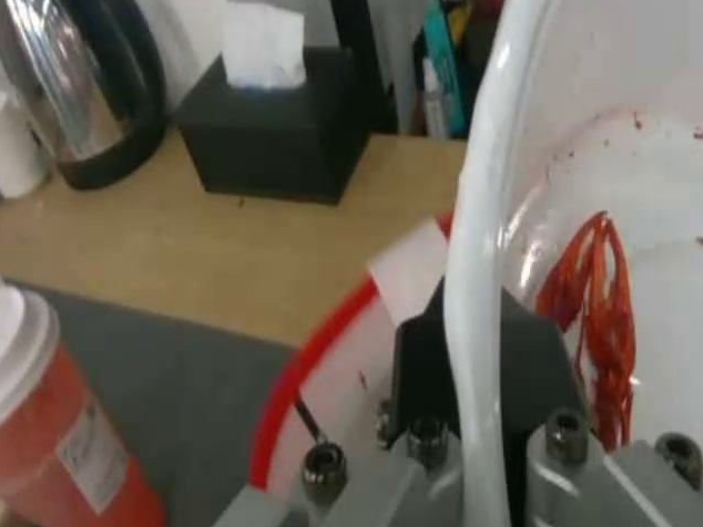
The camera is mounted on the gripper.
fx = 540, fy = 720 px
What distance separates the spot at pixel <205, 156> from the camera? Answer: It's roughly 69.1 cm from the lens.
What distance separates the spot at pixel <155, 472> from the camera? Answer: It's roughly 50.6 cm from the lens.
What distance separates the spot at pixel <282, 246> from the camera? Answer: It's roughly 63.5 cm from the lens.
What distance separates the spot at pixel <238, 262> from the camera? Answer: It's roughly 63.9 cm from the lens.
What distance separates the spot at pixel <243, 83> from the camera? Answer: It's roughly 67.5 cm from the lens.
